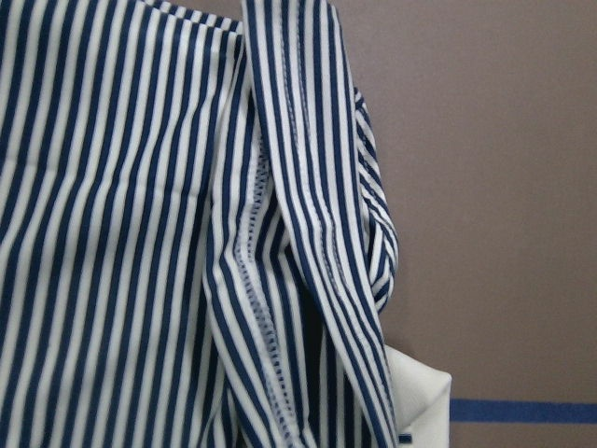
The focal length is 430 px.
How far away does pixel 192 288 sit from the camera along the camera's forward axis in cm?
15.8

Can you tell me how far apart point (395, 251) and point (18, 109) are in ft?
0.494

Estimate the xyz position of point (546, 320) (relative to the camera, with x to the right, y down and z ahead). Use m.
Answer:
(0.126, 0.050, 0.220)

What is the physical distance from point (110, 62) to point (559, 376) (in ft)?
0.818

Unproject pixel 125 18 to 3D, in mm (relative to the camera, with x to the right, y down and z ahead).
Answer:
(-66, -78, 163)

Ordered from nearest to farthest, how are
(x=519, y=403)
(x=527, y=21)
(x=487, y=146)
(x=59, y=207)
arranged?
(x=59, y=207) → (x=519, y=403) → (x=487, y=146) → (x=527, y=21)

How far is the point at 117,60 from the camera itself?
0.161 m

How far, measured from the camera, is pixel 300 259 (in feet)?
0.517

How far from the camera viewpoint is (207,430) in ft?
0.495

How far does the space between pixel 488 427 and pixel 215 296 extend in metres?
0.141

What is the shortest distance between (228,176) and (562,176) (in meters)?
0.195

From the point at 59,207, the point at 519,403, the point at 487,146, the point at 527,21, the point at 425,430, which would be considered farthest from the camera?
the point at 527,21

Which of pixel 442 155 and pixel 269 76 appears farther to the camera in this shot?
pixel 442 155

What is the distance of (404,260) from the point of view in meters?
0.197

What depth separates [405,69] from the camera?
0.720 feet

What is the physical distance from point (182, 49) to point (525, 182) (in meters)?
0.186

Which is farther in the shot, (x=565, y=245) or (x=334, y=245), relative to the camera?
(x=565, y=245)

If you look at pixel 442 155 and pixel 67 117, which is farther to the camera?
pixel 442 155

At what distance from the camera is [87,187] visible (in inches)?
5.92

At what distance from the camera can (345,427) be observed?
0.523 ft

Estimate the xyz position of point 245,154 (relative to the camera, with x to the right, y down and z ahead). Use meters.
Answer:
(-0.021, -0.027, 0.168)

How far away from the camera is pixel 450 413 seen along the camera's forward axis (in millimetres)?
190

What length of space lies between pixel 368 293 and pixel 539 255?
0.117 m
